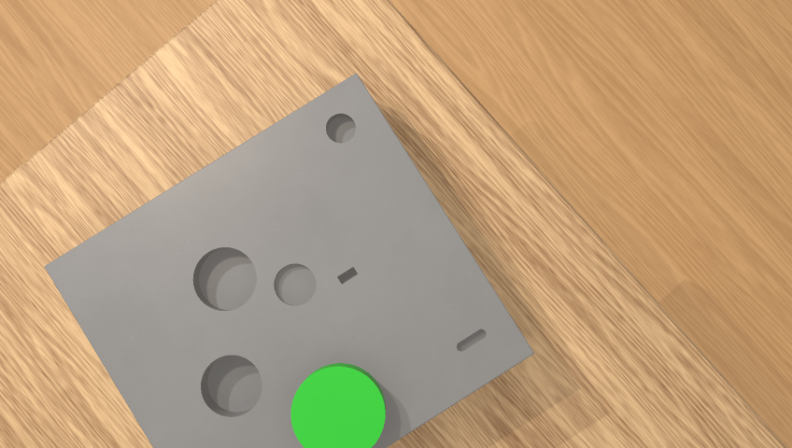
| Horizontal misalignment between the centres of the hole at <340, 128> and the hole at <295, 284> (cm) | 9.4 |
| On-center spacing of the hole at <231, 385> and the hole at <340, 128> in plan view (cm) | 16.0 |
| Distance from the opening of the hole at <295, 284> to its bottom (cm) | 0.5 |
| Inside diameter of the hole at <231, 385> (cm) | 3.5 |
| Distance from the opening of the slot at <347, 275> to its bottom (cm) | 0.7 |
